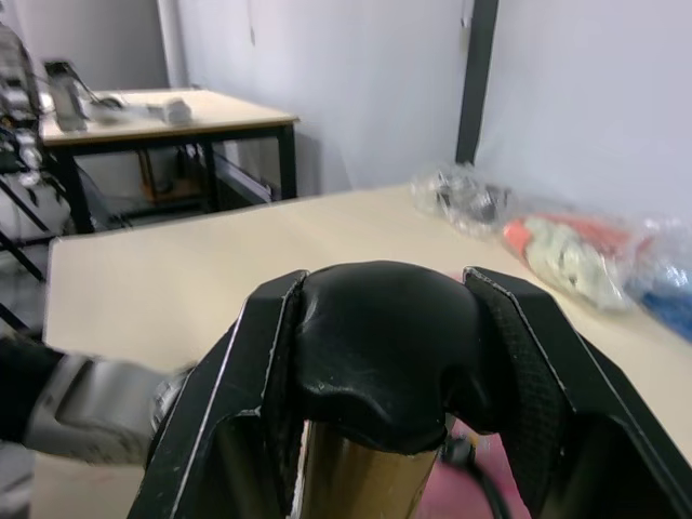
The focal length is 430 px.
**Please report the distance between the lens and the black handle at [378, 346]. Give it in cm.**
Roughly 6.8 cm.

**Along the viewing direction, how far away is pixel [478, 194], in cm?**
Roughly 77.0 cm.

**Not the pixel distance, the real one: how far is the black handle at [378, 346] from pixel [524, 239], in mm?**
I get 641 mm.

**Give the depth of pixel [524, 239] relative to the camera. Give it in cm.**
I'd estimate 64.9 cm.

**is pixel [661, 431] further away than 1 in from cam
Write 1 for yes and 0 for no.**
1

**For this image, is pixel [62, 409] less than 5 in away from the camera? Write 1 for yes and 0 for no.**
0

